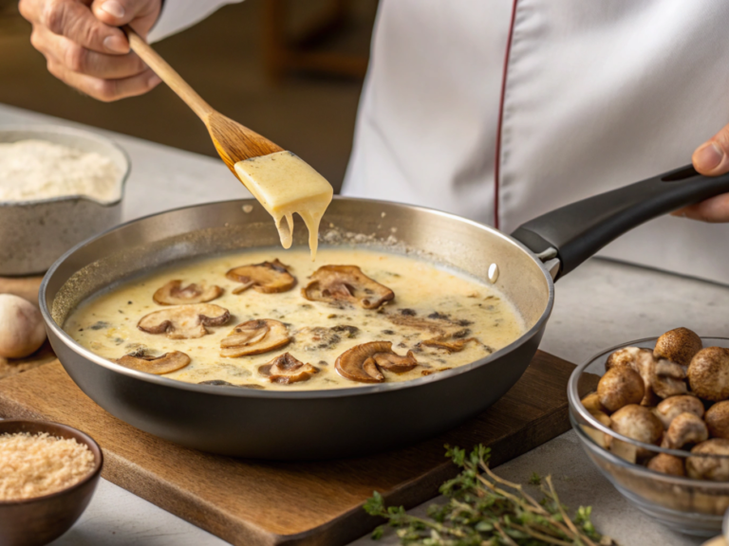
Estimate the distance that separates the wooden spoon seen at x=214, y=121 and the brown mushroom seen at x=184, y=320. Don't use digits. Eleven centimetres.
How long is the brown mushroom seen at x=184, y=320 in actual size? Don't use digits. Five centimetres.
